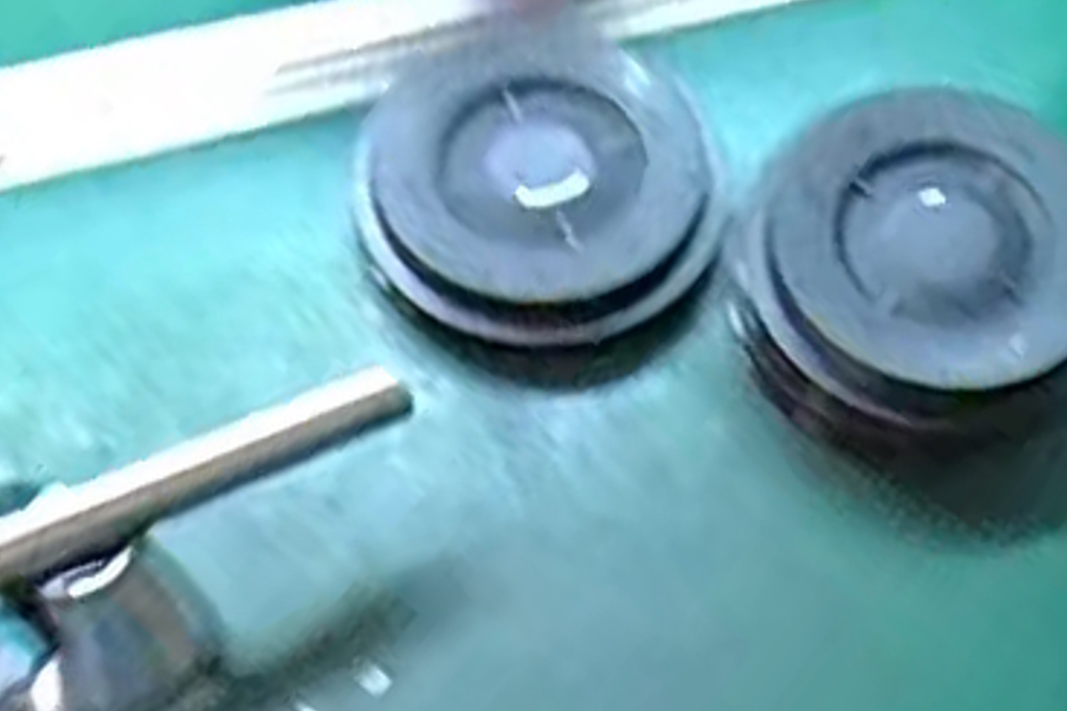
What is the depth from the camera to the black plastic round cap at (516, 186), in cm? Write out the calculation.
Opposite edges: (353, 186), (722, 186)
Real size parallel to the image plane ≈ 12.4 cm
Apparent size = 722 - 353 = 369 px
Focal length ≈ 1740 px
Depth = focal length × real size / apparent size = 1740 × 12.4 / 369 = 58.5 cm
